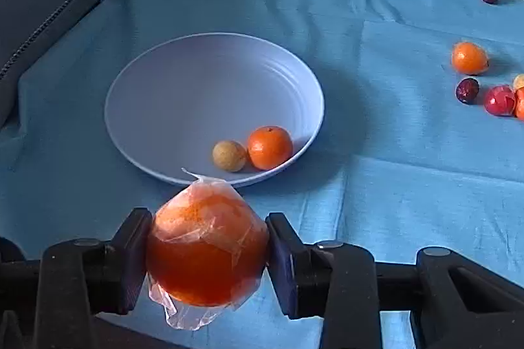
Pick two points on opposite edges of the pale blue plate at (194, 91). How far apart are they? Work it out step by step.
Real size ≈ 19.8 cm
Opposite edges: (105, 106), (323, 112)
Size in pixels = √((323 - 105)² + (112 - 106)²) = 218 px
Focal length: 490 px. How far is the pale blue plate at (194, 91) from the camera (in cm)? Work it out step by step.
Depth = focal length · real size / size in pixels = 490 · 19.8 / 218 = 44.5 cm
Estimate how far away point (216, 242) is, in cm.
11.6
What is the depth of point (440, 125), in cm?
42.7
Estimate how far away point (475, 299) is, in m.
0.075
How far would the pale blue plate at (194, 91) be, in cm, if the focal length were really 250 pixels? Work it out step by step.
Depth = focal length · real size / size in pixels = 250 · 19.8 / 218 = 22.7 cm
